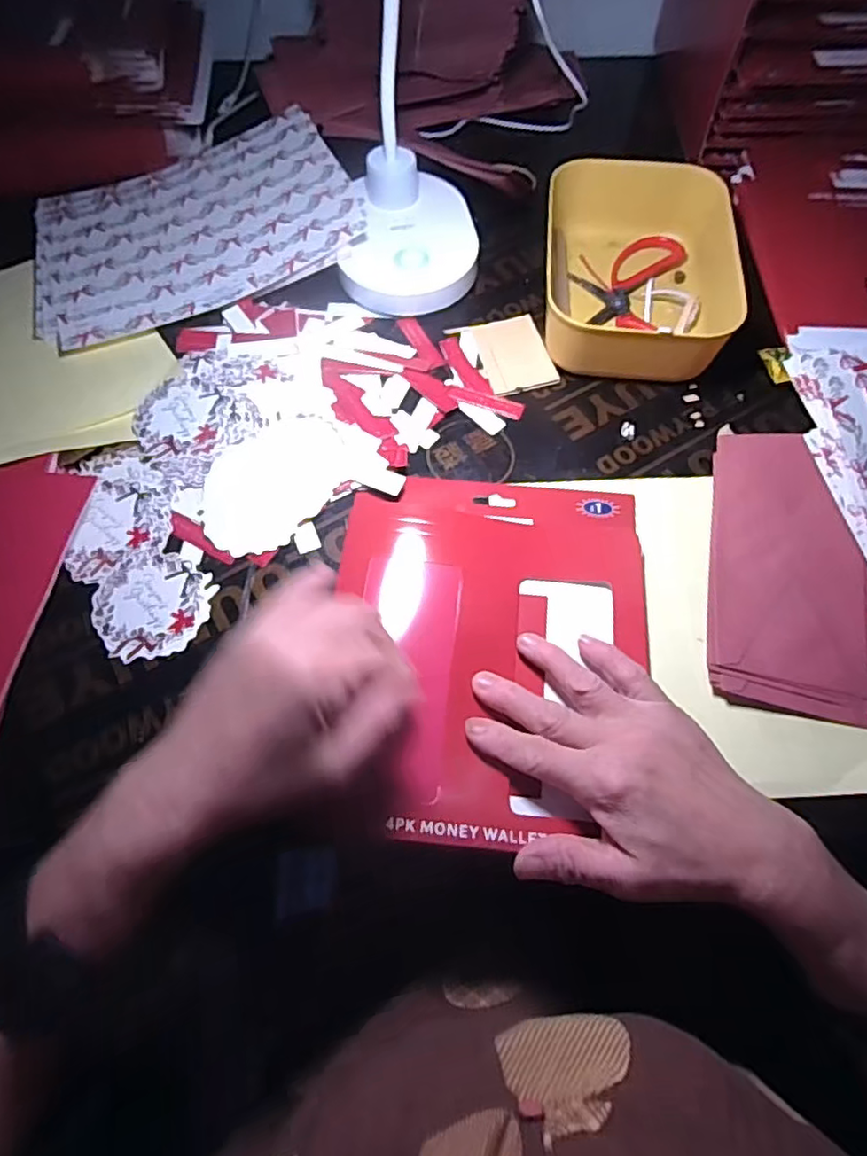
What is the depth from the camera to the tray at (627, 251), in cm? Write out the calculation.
Edge pixels: (645, 161), (646, 382)
Physical size across the view ≈ 17.3 cm
Size in the image = √((646 − 645)² + (382 − 161)²) = 221 px
Focal length ≈ 610 px
Distance = focal length × physical size / size in the image = 610 × 17.3 / 221 = 47.8 cm
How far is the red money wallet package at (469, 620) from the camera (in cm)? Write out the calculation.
Edge pixels: (492, 484), (492, 850)
Physical size across the view ≈ 22.6 cm
Size in the image = 850 − 484 = 366 px
Distance = focal length × physical size / size in the image = 610 × 22.6 / 366 = 37.7 cm
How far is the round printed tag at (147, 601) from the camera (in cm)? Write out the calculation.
Edge pixels: (94, 591), (218, 590)
Physical size across the view ≈ 7.8 cm
Size in the image = √((218 − 94)² + (591 − 590)²) = 124 px
Distance = focal length × physical size / size in the image = 610 × 7.8 / 124 = 38.4 cm
